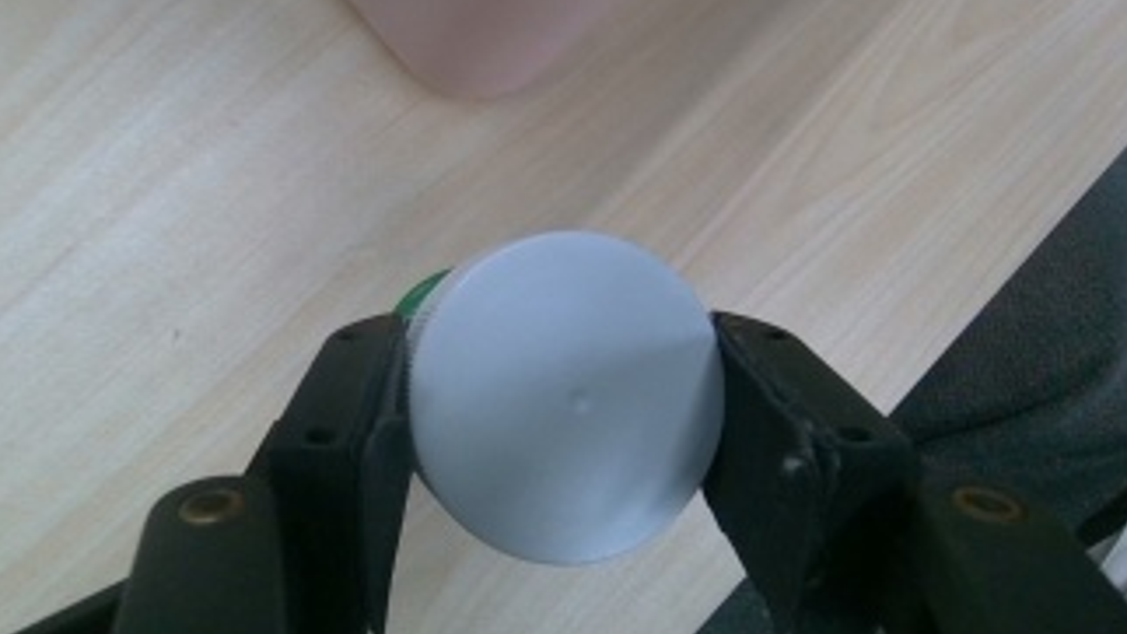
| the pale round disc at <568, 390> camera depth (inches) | 3.6 |
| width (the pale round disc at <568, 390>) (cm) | 3.8 |
